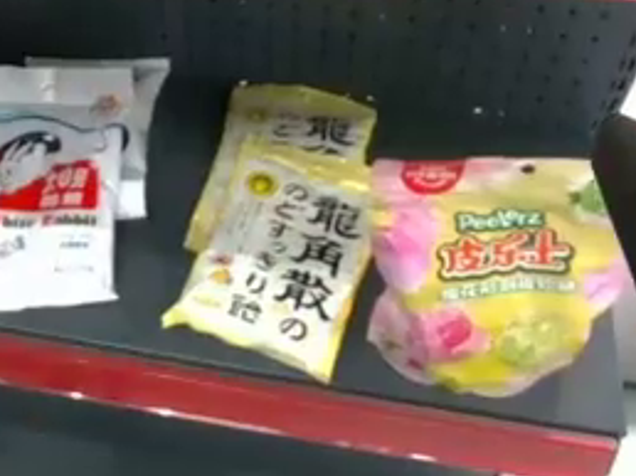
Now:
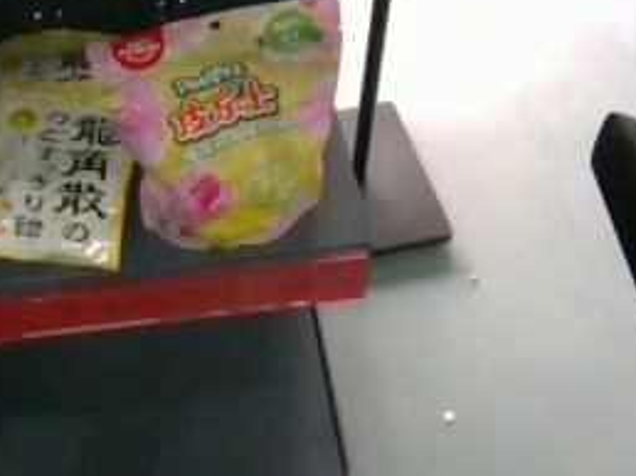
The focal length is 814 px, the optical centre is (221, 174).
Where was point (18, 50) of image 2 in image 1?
[266, 101]
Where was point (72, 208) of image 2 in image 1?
[295, 300]
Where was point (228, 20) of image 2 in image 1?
[544, 168]
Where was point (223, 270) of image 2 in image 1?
[441, 413]
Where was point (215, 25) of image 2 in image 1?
[528, 169]
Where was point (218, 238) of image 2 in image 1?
[449, 379]
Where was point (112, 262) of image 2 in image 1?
[324, 372]
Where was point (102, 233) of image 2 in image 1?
[320, 336]
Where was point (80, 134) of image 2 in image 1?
[317, 216]
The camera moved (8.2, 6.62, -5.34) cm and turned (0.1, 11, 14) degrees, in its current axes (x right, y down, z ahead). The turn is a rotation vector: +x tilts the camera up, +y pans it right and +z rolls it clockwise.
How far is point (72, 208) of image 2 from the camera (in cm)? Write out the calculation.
Same point in image 1: (295, 300)
Lens distortion: small
With the camera's turn undone = (295, 300) rotated by (-0.1, -11, -14) degrees = (168, 299)
Shift in x = 168 - 72 = 96 px
Pixels from centre = 168 - 221 = -53 px
Depth = (focal length × move right - pixels from centre × move ahead) / shift = (814 × 8.2 - (-53) × (-5.34)) / 96 = (6674.8 - 283.02) / 96 = 6391.78 / 96 = 66.6 cm
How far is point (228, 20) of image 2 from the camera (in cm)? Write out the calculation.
Same point in image 1: (544, 168)
Lens distortion: small
With the camera's turn undone = (544, 168) rotated by (-0.1, -11, -14) degrees = (365, 114)
Shift in x = 365 - 228 = 137 px
Pixels from centre = 365 - 221 = 144 px
Depth = (focal length × move right - pixels from centre × move ahead) / shift = (814 × 8.2 - 144 × (-5.34)) / 137 = (6674.8 - (-768.96)) / 137 = 7443.76 / 137 = 54.3 cm
